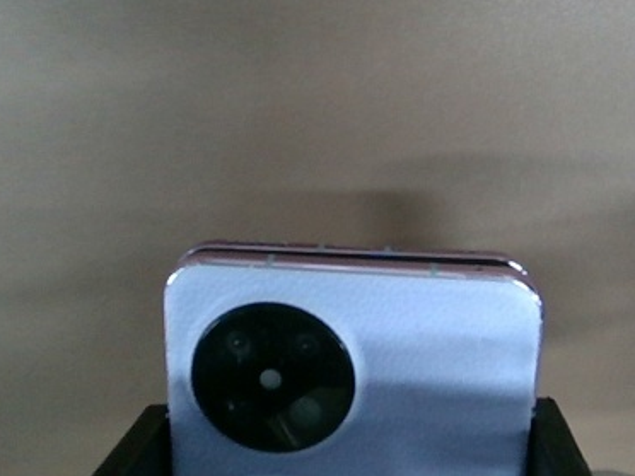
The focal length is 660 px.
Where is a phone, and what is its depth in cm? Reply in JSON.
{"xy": [350, 386], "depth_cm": 12.4}
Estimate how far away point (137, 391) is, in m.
0.20
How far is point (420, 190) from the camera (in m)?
0.19
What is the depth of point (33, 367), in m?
0.20
